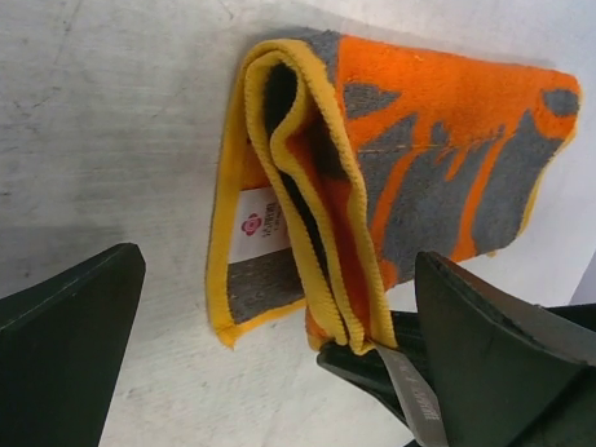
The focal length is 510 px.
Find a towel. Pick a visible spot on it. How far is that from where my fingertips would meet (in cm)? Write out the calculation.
Where the fingertips would meet: pixel (276, 259), depth ≈ 14.9 cm
Towel: pixel (371, 153), depth ≈ 20.2 cm
Ahead = object depth − fingertip depth = 20.2 − 14.9 = 5.3 cm
Right of the fingertips ≈ 3.6 cm
Down from the fingertips ≈ -3.6 cm
Straight-line distance = √(ahead² + right² + down²) = √(5.3² + 3.6² + (-3.6)²) = 7.3 cm
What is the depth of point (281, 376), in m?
0.260
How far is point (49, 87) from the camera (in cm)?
12.6
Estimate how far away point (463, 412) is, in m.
0.107
